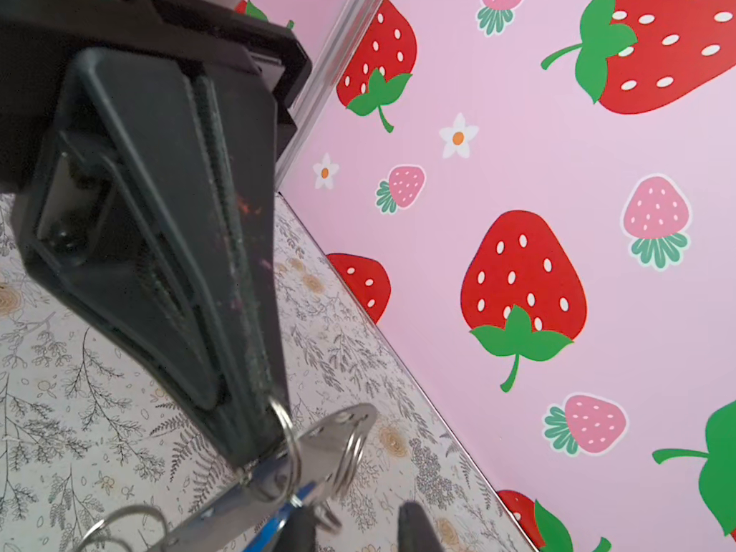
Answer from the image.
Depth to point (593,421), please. Maybe 0.594 m.
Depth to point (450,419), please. Maybe 0.711 m.
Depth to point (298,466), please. Maybe 0.102 m.
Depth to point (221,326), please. Maybe 0.097 m.
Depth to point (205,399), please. Maybe 0.103 m.
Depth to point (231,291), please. Maybe 0.099 m.
